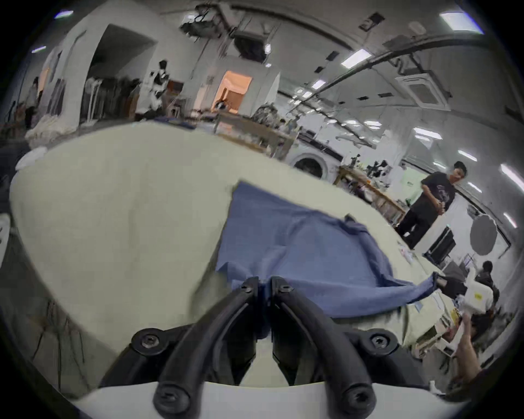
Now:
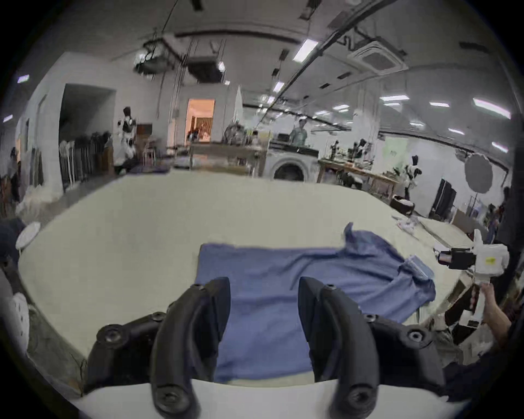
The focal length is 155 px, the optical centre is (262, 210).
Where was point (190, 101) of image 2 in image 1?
[227, 72]
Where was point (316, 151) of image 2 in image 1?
[340, 156]
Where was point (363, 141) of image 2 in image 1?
[384, 162]
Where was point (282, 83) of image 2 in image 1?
[323, 83]
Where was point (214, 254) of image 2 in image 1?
[235, 218]
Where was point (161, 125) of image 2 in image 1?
[193, 87]
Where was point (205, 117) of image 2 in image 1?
[236, 92]
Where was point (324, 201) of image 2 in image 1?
[340, 204]
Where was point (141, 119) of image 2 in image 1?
[174, 76]
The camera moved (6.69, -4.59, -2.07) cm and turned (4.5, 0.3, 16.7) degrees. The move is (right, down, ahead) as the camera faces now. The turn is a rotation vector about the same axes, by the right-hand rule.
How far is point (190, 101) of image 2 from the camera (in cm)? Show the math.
Same point in image 1: (227, 72)
Lens distortion: too large to triangulate
Depth by eye ≈ 492.3 cm
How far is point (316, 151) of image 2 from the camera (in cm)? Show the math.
Same point in image 1: (340, 156)
Lens distortion: too large to triangulate
Depth by eye ≈ 161.4 cm
